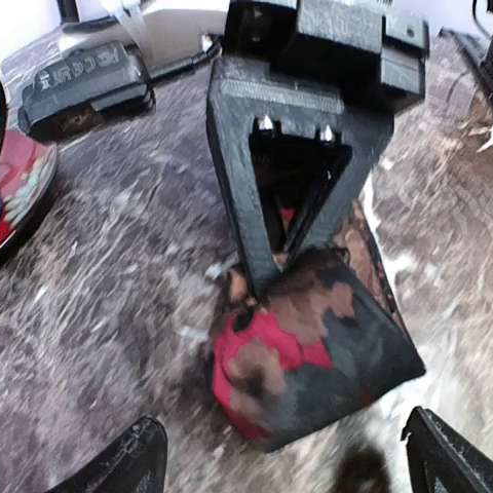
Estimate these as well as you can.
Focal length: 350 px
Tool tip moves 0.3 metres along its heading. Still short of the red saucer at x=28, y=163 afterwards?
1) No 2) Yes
1

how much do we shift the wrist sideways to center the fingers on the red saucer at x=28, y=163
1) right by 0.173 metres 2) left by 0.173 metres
2

